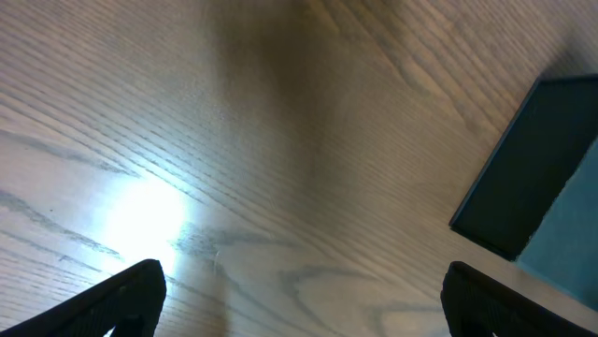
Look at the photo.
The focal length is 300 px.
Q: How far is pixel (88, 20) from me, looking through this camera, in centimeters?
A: 21 cm
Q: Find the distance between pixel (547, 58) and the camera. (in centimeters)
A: 31 cm
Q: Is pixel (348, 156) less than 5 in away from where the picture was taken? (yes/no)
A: No
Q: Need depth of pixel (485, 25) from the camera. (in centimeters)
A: 29 cm
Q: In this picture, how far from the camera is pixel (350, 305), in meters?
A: 0.32 m
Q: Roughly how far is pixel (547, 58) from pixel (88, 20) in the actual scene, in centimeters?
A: 42 cm
